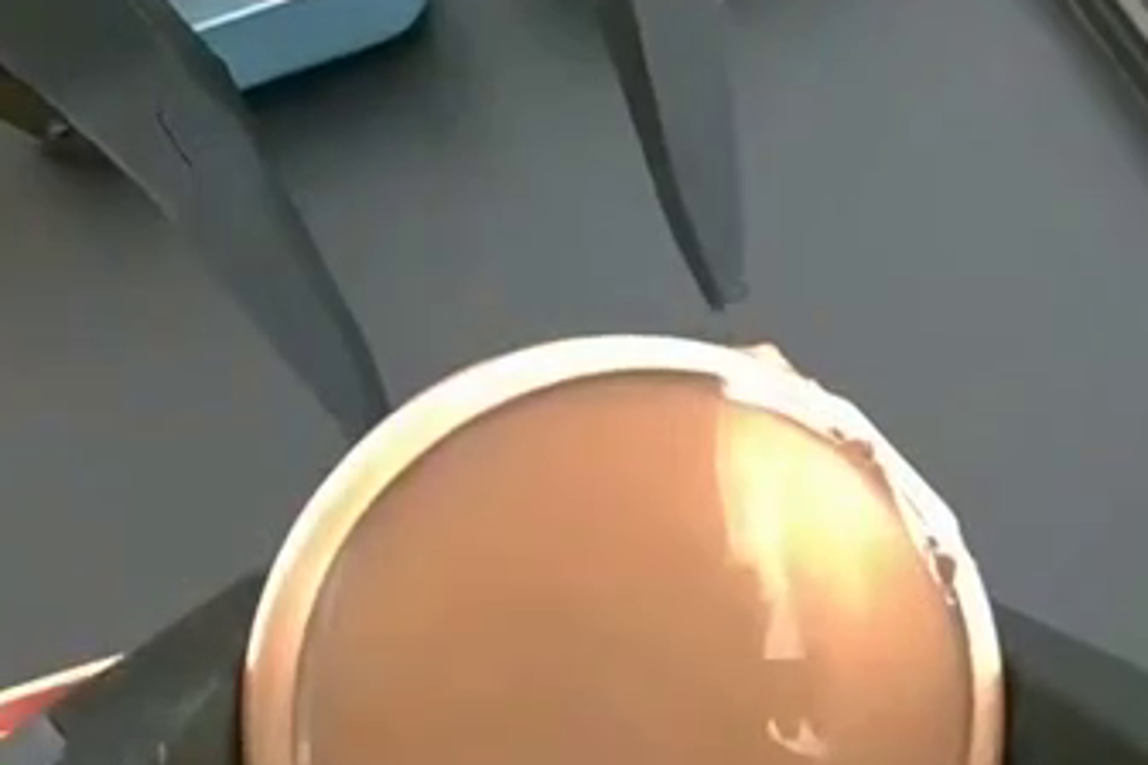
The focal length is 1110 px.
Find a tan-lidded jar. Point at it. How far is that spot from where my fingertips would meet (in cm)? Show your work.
Where the fingertips would meet: pixel (616, 619), depth ≈ 10.9 cm
Tan-lidded jar: pixel (623, 718), depth ≈ 8.2 cm
Forward = object depth - fingertip depth = 8.2 - 10.9 = -2.7 cm
Right of the fingertips ≈ -0.2 cm
Down from the fingertips ≈ 0.3 cm
Distance = √(forward² + right² + down²) = √((-2.7)² + (-0.2)² + 0.3²) = 2.7 cm
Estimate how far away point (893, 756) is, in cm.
8.2
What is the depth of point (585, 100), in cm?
44.3
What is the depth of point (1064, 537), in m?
0.352
